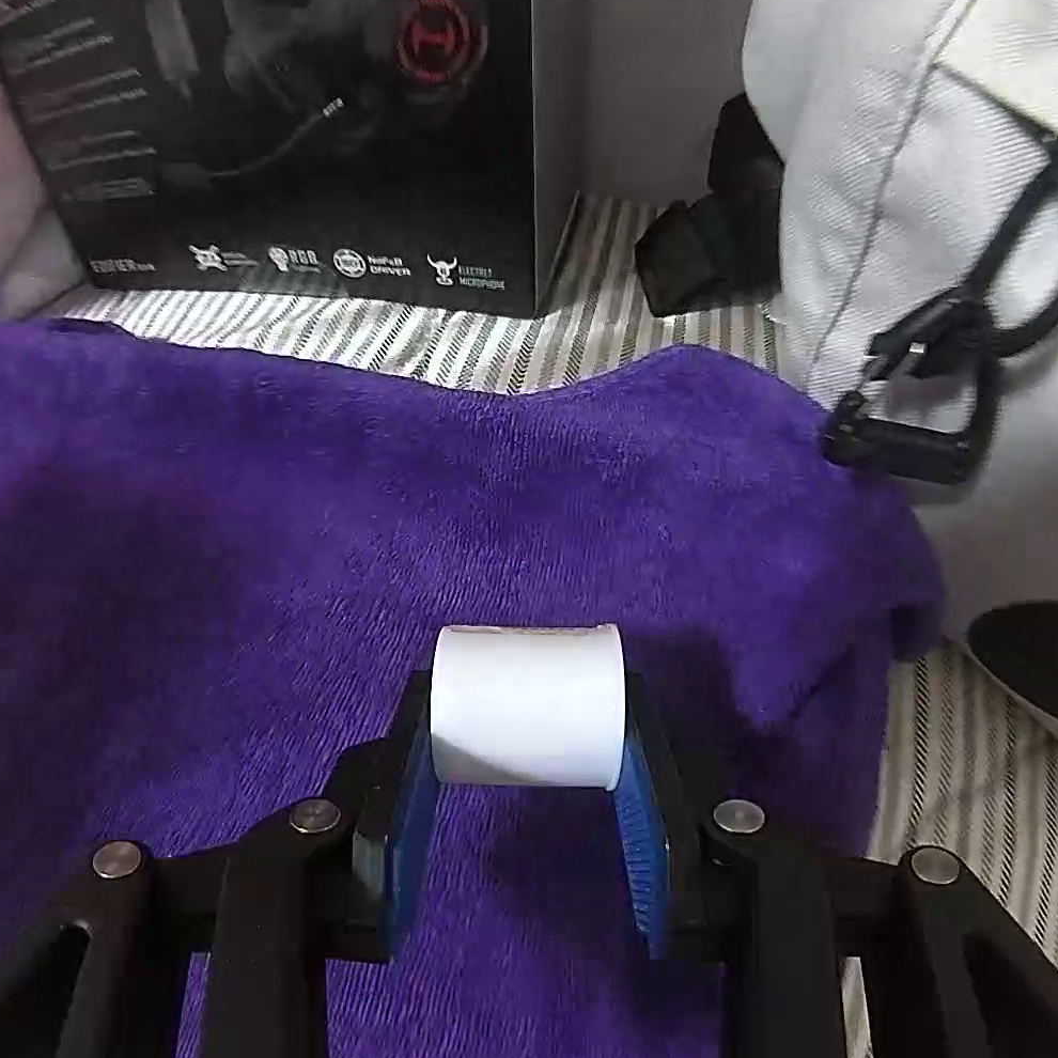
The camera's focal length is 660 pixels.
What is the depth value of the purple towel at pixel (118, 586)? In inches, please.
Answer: about 6.2 inches
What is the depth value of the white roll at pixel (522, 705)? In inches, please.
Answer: about 3.9 inches
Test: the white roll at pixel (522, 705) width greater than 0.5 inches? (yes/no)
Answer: yes
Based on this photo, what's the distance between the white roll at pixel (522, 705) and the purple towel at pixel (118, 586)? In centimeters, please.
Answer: about 12.9 centimeters
